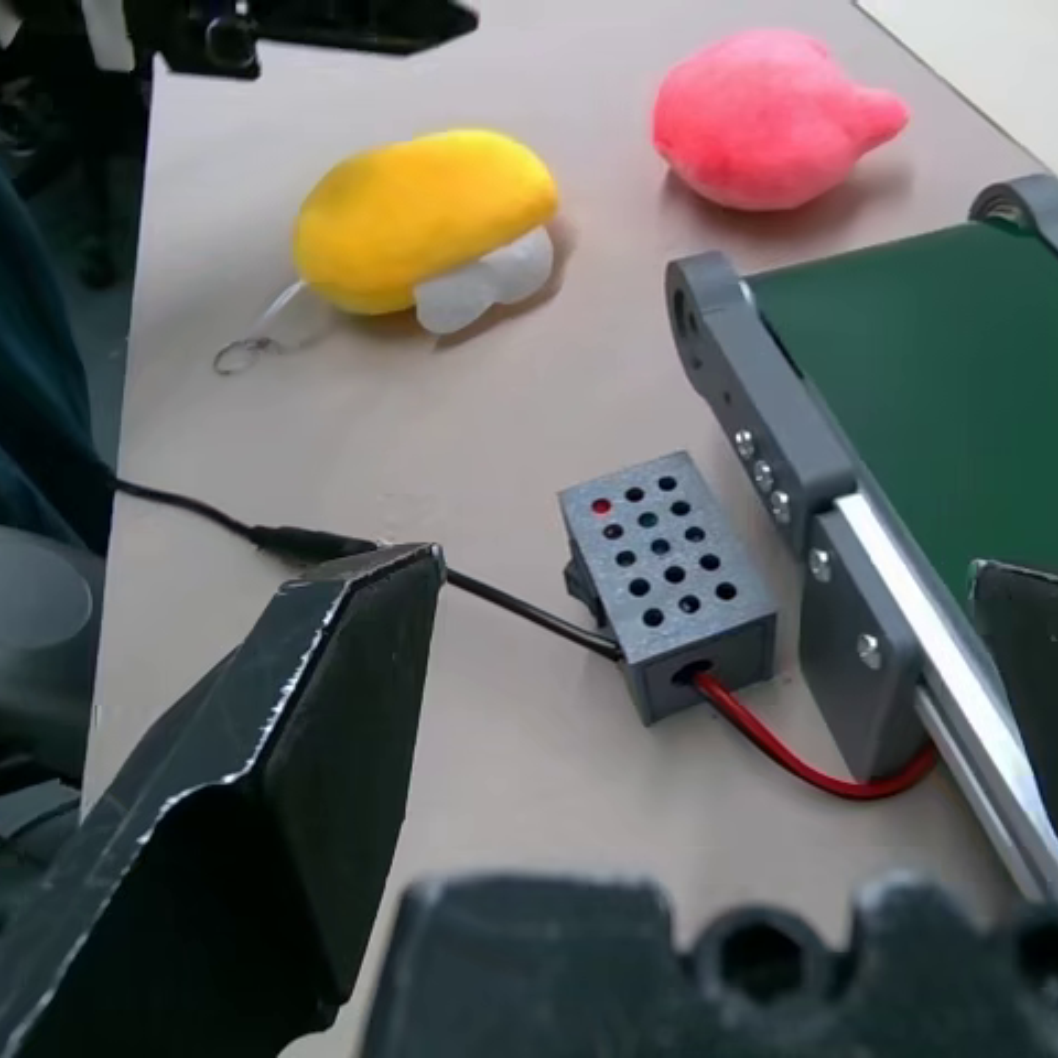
[request] With the gripper opened to 0.13 m, will the pink plush fit between the fingers?
[reply] yes
[request] Could a parallel gripper set to 0.038 m close around the toy at (430, 221)?
[reply] no
[request] How much distance separates the camera from the pink plush?
[reply] 0.336 m
